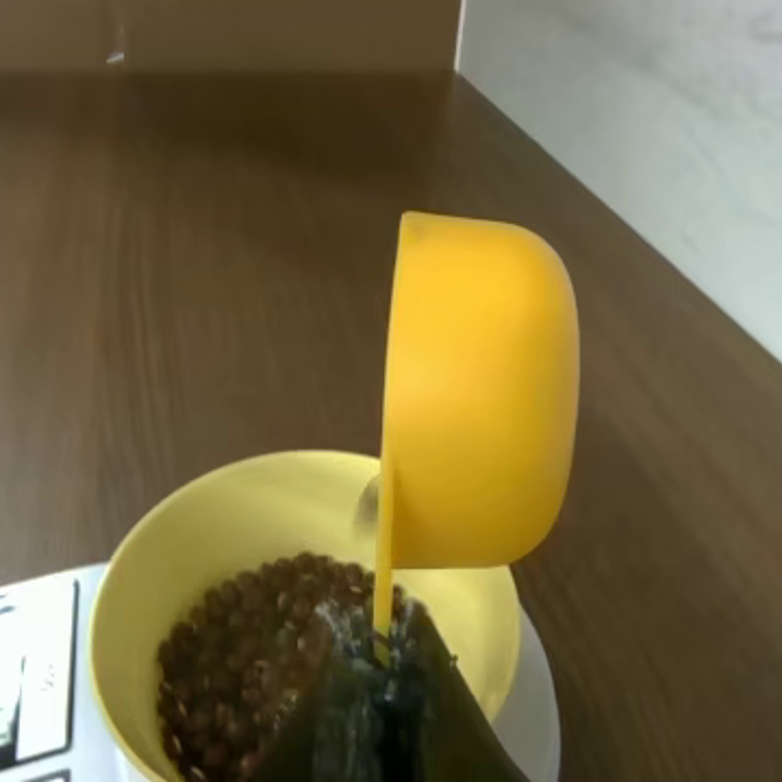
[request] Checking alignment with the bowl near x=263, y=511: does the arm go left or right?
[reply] left
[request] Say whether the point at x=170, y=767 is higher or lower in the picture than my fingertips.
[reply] The point at x=170, y=767 is lower in the picture.
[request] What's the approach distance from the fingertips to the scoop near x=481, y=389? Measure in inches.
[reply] 0.8 inches.
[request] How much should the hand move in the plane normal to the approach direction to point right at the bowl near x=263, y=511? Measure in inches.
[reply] It's 1.8 inches to the left and 2.7 inches down.
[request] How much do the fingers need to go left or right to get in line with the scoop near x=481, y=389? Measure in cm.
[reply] 1.2 centimetres to the right, roughly.
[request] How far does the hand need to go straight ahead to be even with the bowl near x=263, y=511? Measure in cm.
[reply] Looks like 13.3 centimetres.
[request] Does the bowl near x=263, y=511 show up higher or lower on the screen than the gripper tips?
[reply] The bowl near x=263, y=511 is higher in the image.
